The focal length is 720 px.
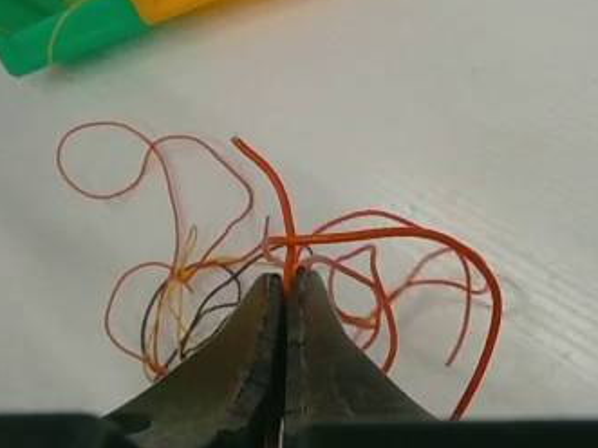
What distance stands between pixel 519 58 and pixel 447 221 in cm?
8.8

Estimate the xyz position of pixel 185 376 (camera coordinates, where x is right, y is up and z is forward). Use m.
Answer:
(-0.014, -0.019, 0.092)

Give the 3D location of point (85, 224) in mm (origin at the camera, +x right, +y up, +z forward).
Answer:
(-137, 0, 462)

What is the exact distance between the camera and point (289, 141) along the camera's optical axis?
1.313ft

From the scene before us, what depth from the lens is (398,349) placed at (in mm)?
337

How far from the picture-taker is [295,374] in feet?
0.299

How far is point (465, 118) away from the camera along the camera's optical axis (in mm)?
352

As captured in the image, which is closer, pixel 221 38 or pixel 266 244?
pixel 266 244

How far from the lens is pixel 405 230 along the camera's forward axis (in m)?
0.351

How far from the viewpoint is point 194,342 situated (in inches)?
15.56

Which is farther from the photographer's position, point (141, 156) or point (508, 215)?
point (141, 156)

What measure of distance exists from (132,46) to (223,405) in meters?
0.444

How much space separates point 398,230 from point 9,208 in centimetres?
29.5

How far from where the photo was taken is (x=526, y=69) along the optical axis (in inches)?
13.48

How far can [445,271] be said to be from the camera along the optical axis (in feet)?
1.102

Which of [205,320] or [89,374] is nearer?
[205,320]

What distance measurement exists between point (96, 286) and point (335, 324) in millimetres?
357
